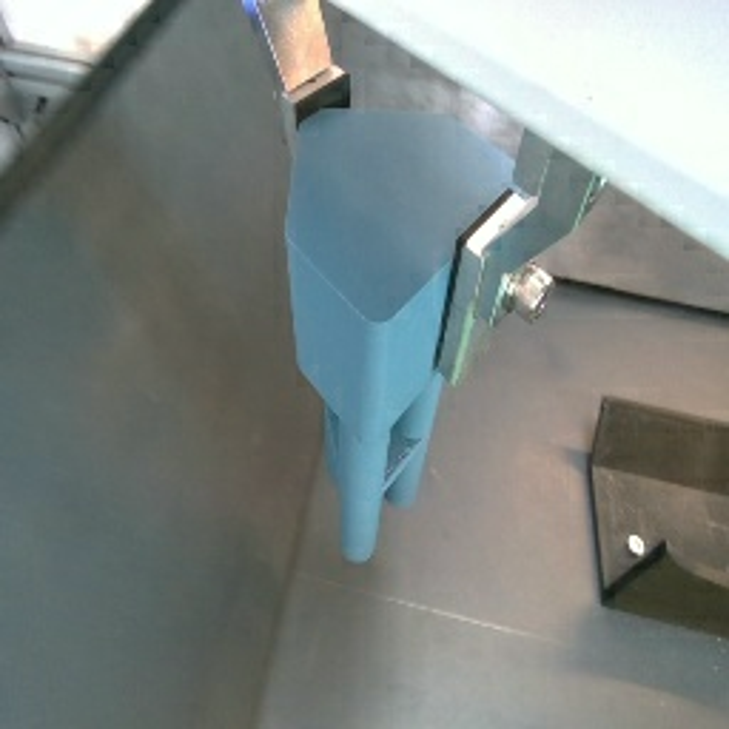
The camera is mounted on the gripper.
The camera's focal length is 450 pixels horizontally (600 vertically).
Q1. What is the depth value of pixel (232, 431)? [cm] Format: JSON
A1. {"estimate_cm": 27.9}

Q2. distance between pixel (348, 289) and pixel (220, 101)? [cm] Format: JSON
A2. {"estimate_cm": 25.7}

Q3. Camera distance of pixel (21, 41)? [cm] Format: JSON
A3. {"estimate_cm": 64.9}

Q4. Estimate how far from the lens pixel (568, 622) is. [cm] Format: JSON
A4. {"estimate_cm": 29.0}

